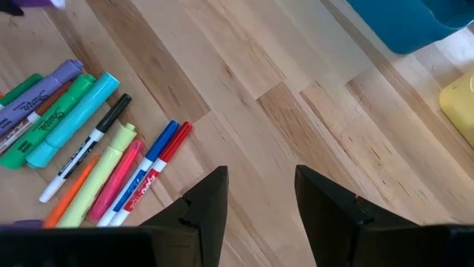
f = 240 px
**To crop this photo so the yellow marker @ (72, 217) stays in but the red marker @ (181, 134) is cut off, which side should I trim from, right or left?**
right

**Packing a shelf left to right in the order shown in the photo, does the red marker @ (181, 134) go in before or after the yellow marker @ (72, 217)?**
after

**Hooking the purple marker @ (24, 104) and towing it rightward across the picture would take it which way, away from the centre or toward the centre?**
toward the centre

